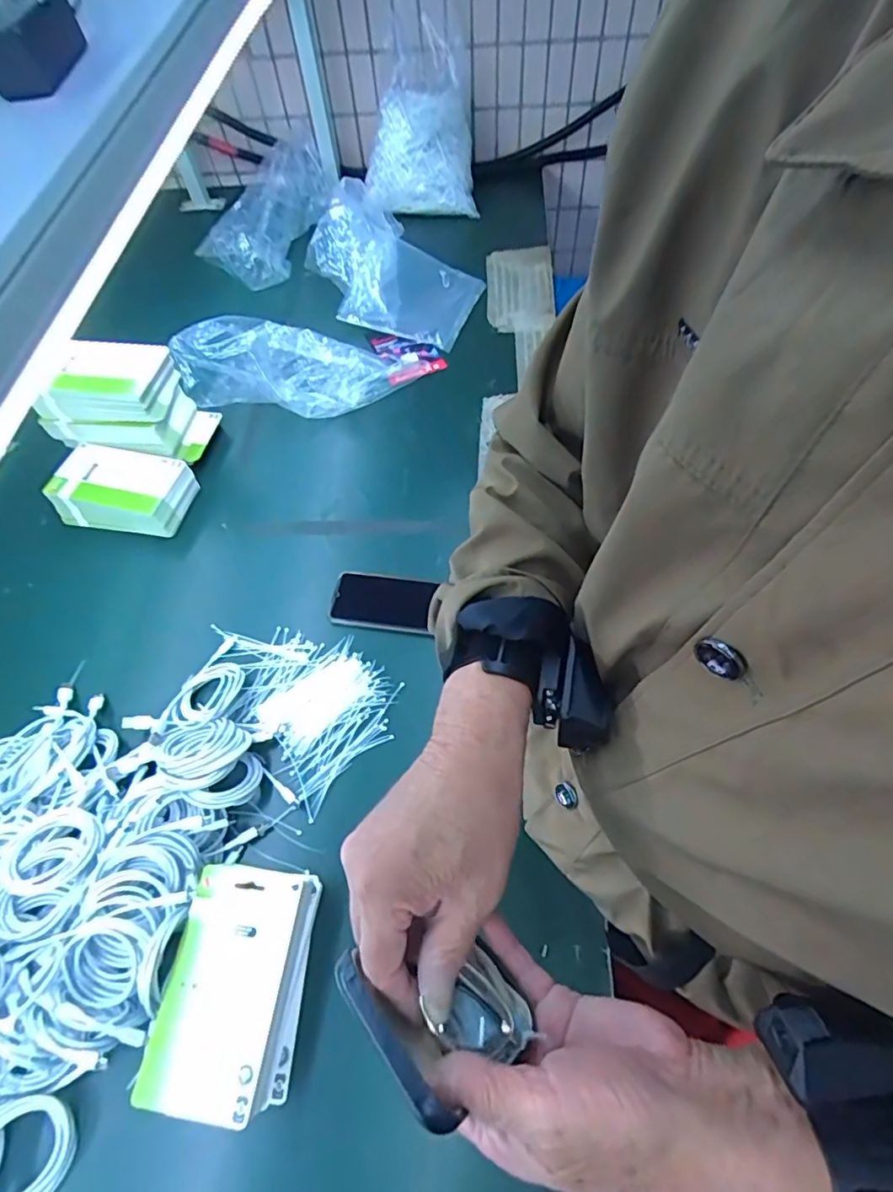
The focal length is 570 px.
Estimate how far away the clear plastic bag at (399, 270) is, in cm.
104.9
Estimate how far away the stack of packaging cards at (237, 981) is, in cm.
52.4
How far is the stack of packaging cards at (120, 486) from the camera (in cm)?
84.1
